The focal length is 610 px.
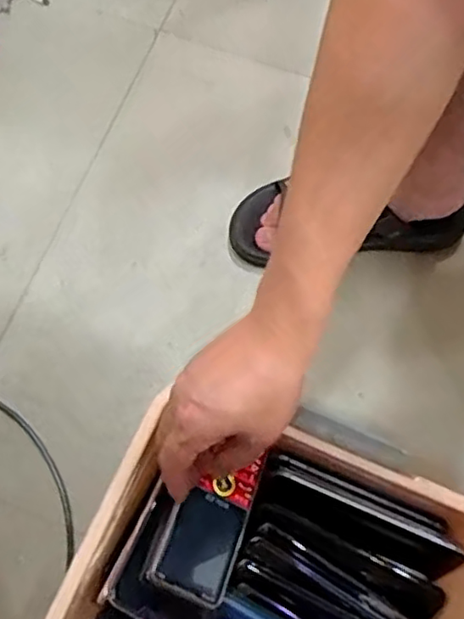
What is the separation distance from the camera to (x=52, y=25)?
0.786 meters

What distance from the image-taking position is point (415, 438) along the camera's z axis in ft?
2.132

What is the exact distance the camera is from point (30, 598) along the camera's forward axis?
23.14 inches

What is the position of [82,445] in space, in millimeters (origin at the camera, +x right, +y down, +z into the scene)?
(-155, 139, 635)

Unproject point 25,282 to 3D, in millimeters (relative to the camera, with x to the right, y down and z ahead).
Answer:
(-233, -32, 682)

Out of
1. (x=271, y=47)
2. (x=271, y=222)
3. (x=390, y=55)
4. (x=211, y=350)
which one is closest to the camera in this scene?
(x=390, y=55)

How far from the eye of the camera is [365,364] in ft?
2.183

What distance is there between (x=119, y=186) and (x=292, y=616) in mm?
492

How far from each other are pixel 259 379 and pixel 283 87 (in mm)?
503

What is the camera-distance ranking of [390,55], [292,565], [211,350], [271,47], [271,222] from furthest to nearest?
[271,47], [271,222], [292,565], [211,350], [390,55]

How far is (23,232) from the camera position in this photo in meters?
0.698

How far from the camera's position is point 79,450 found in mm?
633

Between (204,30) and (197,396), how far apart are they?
1.944 ft

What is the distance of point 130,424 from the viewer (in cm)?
64.6

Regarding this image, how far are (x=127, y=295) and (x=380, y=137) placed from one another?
1.361 ft

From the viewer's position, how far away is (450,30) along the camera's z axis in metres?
0.309

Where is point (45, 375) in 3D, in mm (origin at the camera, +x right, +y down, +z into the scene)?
(-201, 70, 654)

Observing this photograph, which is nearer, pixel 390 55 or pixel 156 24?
pixel 390 55

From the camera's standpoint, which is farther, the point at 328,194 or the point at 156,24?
the point at 156,24

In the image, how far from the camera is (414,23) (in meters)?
0.302

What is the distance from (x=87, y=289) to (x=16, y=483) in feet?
0.704

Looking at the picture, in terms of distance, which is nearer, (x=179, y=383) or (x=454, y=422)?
(x=179, y=383)

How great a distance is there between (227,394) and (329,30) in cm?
21.6
